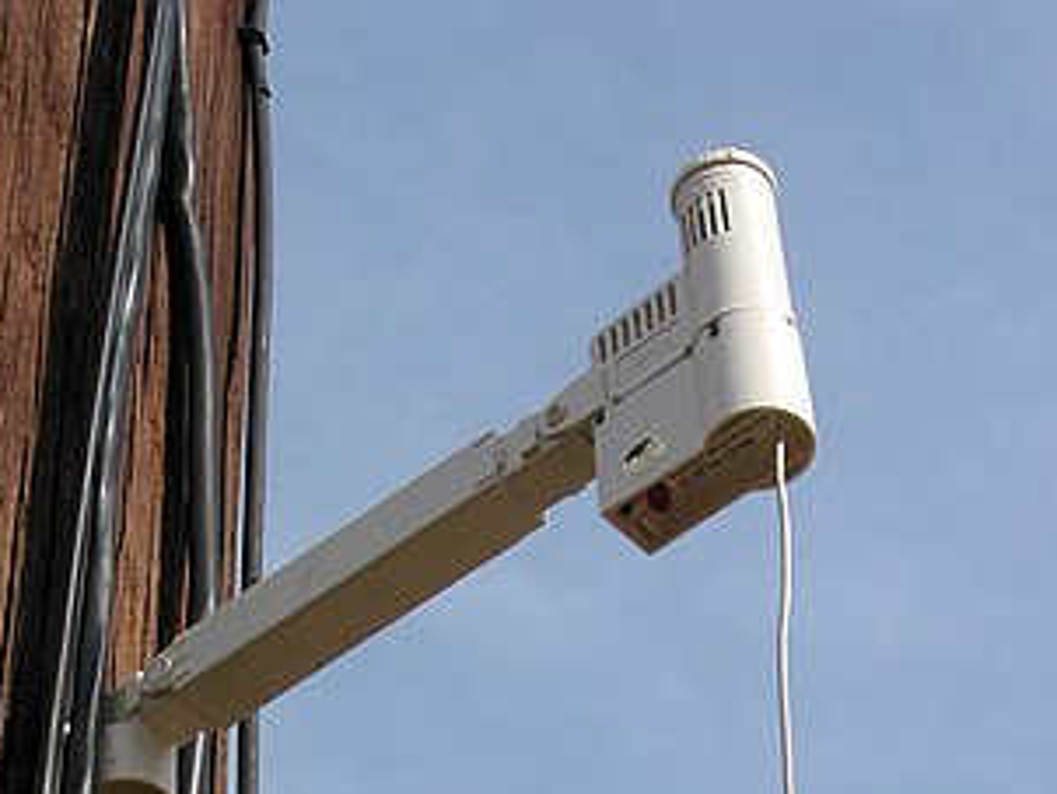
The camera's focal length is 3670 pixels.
Query: what length is the white mounting arm @ (498,487)
Result: about 0.45 m
Query: what length is the white lamp head @ (705,365)
Result: about 0.21 m
Query: Quick one: depth of the white lamp head @ (705,365)?
Result: about 1.88 m
Query: Depth to the white mounting arm @ (498,487), please.
Result: about 1.95 m
